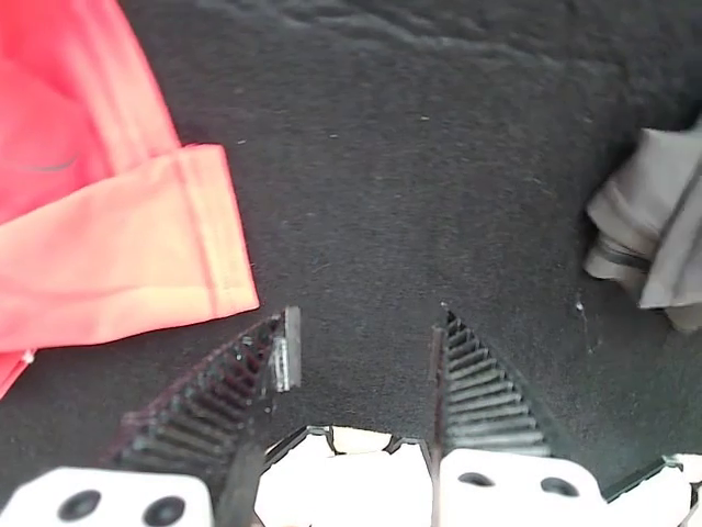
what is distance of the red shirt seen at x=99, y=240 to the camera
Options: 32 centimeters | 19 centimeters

19 centimeters

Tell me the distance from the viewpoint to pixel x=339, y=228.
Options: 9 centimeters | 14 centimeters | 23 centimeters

23 centimeters

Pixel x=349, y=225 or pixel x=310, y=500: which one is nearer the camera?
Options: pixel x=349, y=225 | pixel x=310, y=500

pixel x=349, y=225

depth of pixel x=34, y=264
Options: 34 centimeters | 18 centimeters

18 centimeters

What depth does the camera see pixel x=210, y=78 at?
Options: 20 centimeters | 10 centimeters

20 centimeters

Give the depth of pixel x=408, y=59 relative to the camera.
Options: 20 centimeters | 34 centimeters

20 centimeters

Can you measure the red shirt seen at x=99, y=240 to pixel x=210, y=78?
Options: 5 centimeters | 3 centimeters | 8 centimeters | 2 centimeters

8 centimeters

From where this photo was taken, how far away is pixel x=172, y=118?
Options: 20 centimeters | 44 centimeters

20 centimeters

